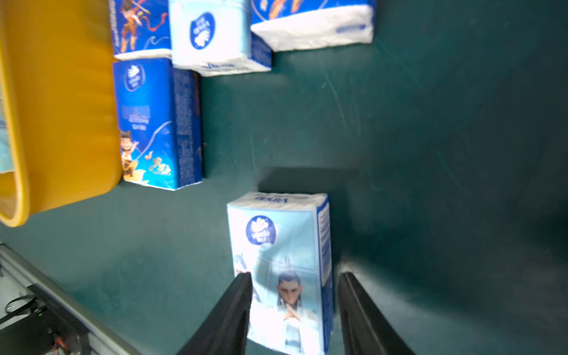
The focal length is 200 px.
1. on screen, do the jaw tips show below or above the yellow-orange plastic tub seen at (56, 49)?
In the picture, the jaw tips are below the yellow-orange plastic tub seen at (56, 49).
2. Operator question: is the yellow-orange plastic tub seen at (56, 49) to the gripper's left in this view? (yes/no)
Yes.
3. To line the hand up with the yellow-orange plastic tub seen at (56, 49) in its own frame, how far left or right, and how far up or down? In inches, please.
Move the gripper 6.0 in left and 3.9 in up.
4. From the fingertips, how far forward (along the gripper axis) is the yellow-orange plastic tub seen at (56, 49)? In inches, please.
Looks like 3.5 in.
